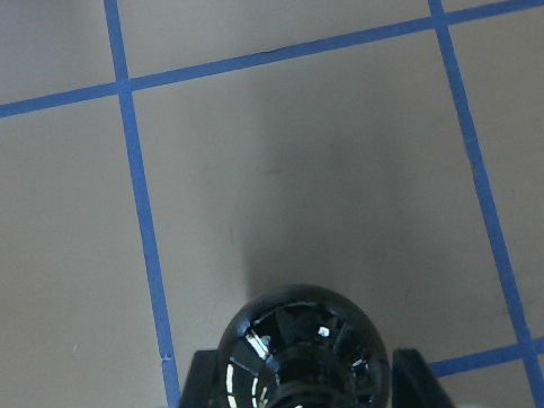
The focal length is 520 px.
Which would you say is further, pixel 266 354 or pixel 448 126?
pixel 448 126

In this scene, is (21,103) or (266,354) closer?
(266,354)

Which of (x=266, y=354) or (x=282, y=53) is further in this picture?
(x=282, y=53)

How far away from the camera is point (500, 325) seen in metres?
0.359

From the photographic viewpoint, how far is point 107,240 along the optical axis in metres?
0.371

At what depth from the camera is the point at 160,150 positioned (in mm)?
377

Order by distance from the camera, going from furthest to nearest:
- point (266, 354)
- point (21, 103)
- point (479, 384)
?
1. point (21, 103)
2. point (479, 384)
3. point (266, 354)

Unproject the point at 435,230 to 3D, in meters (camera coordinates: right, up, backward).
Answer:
(0.114, -0.018, -0.366)

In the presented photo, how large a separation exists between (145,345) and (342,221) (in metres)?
0.162

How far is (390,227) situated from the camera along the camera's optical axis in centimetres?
36.8

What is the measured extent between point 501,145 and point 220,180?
202mm

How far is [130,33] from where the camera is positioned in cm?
38.7

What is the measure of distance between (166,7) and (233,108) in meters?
0.095

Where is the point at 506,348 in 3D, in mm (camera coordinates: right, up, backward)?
(158, -98, -357)

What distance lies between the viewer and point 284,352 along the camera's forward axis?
0.622 feet

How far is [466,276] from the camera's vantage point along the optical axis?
363mm

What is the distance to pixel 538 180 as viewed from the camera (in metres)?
0.368

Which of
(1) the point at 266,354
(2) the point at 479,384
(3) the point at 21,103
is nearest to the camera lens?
(1) the point at 266,354

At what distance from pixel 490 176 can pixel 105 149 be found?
0.277 metres

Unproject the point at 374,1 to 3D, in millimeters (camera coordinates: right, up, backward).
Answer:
(76, 151, -385)

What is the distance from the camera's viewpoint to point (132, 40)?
387 mm

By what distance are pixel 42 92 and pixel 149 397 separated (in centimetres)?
23.3

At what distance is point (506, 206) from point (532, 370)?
0.364ft
